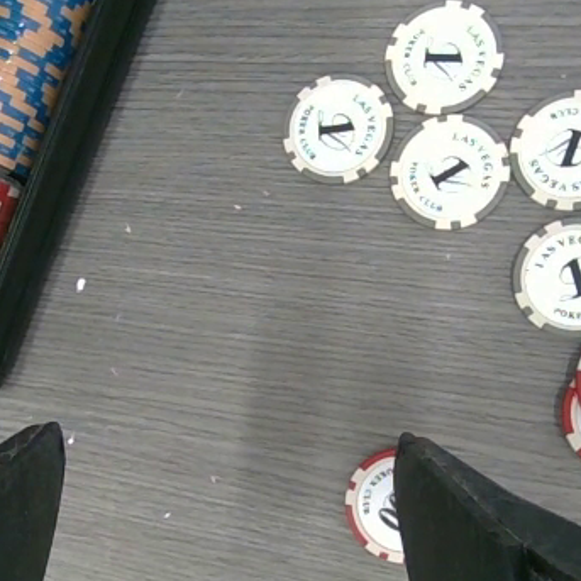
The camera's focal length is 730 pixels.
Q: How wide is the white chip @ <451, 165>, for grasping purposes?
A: ~3.8 centimetres.
